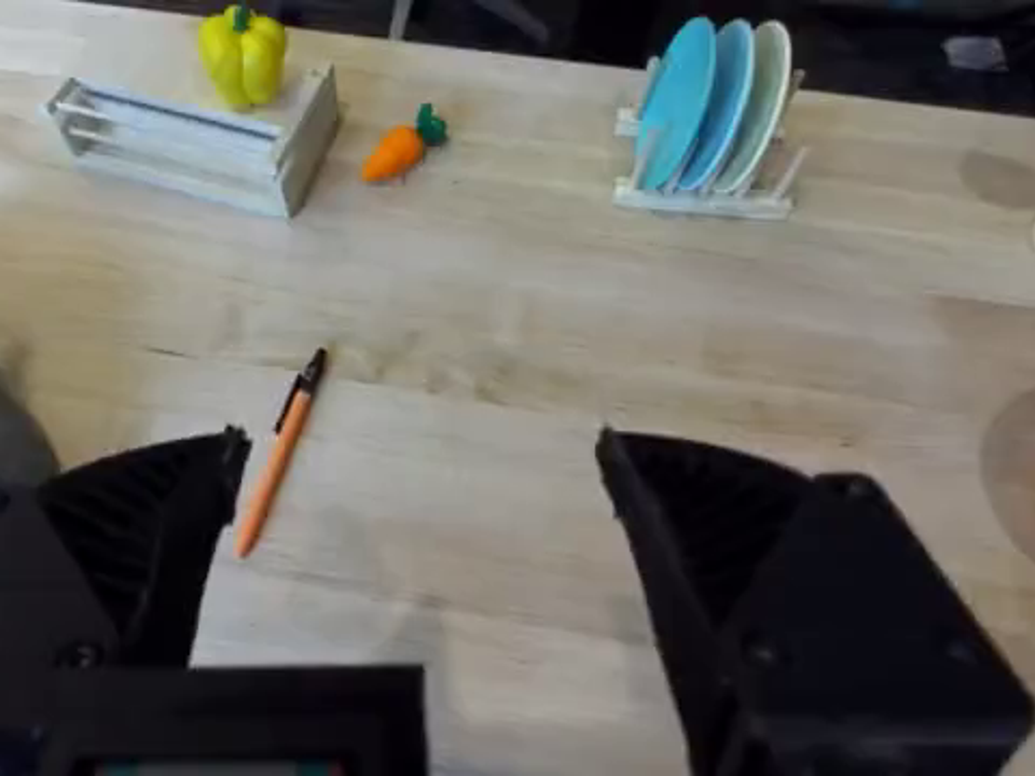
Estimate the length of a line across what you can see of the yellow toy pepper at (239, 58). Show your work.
Real span ≈ 5.6 cm
Edge pixels: (210, 74), (285, 36)
Span in pixels = √((285 - 210)² + (74 - 36)²) = 84 px
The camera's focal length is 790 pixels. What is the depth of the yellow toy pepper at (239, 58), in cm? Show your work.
Depth = focal length × real span / span in pixels = 790 × 5.6 / 84 = 52.7 cm
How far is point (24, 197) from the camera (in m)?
0.61
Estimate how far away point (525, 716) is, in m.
0.45
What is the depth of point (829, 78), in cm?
178.2
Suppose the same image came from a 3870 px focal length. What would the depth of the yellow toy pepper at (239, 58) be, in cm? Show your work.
Depth = focal length × real span / span in pixels = 3870 × 5.6 / 84 = 258.0 cm
